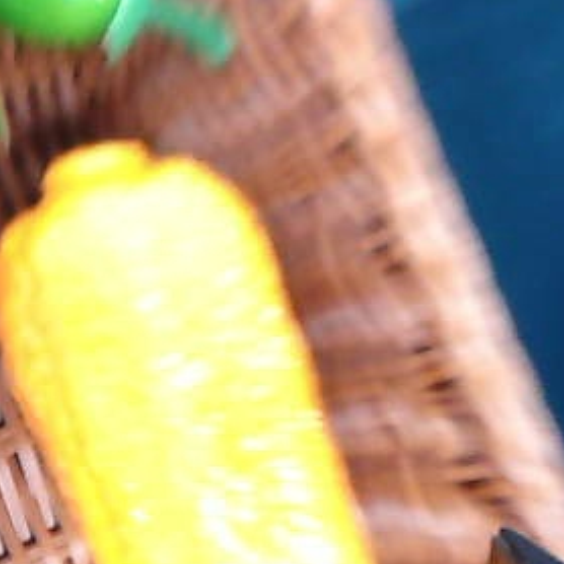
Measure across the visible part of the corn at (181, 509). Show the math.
Real size ≈ 4.4 cm
Edge pixels: (87, 543), (336, 456)
Size in pixels = sqrt((336 - 87)^2 + (543 - 456)^2) = 264 px
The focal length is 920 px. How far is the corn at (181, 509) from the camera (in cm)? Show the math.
Distance = focal length * real size / size in pixels = 920 * 4.4 / 264 = 15.3 cm
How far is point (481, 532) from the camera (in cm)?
16.5
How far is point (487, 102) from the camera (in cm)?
24.6
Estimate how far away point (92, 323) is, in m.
0.145
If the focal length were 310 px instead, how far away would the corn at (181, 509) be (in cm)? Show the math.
Distance = focal length * real size / size in pixels = 310 * 4.4 / 264 = 5.2 cm
